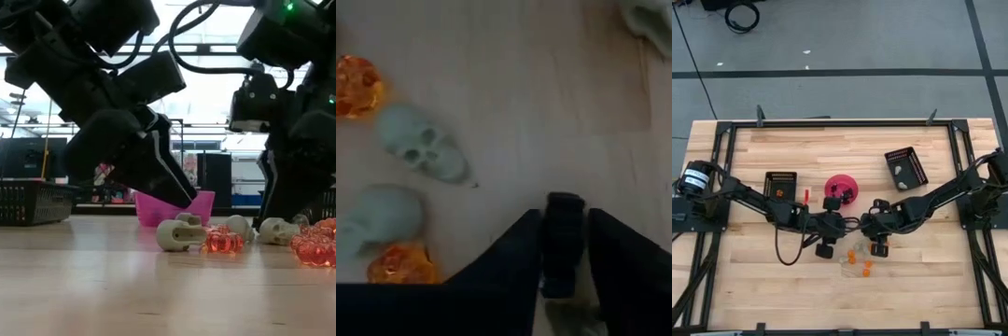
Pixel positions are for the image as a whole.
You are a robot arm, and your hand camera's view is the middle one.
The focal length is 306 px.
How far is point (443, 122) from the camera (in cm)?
11.7
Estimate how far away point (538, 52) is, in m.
0.119
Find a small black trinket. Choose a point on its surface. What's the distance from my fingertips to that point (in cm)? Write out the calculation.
Where the fingertips would meet: at (563, 220), depth ~ 10.9 cm
Small black trinket: at (562, 237), depth ~ 9.6 cm
Forward = object depth - fingertip depth = 9.6 - 10.9 = -1.3 cm
Right of the fingertips ~ -0.2 cm
Down from the fingertips ~ 0.3 cm
Straight-line distance = sqrt(forward**2 + right**2 + down**2) = sqrt((-1.3)**2 + (-0.2)**2 + 0.3**2) = 1.3 cm
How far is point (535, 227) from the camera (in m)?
0.090
